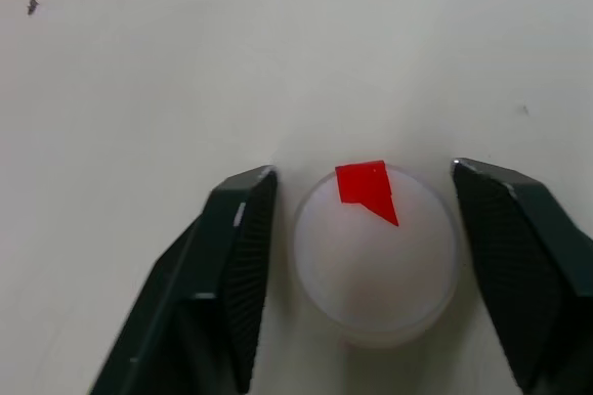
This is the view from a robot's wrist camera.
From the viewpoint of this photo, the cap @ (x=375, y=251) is 3.5 in away.
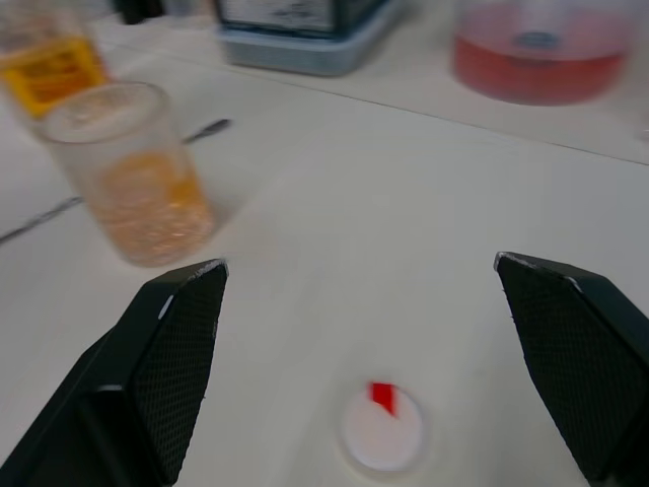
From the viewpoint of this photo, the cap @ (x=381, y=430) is 7.0 in away.
